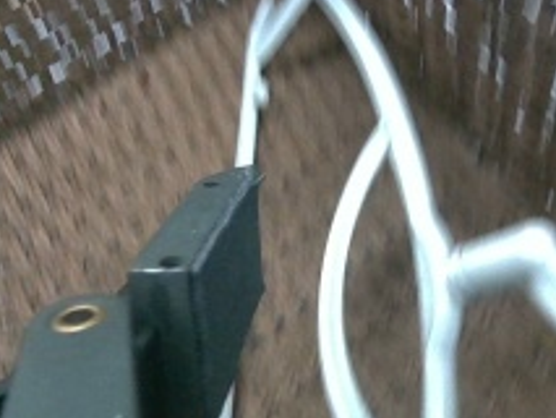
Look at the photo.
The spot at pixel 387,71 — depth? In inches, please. 10 in
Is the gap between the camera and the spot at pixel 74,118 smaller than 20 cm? no
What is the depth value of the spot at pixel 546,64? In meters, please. 0.16 m
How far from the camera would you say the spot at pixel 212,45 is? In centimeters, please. 31 cm
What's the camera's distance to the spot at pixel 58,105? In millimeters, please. 316 mm
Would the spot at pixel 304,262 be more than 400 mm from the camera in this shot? no
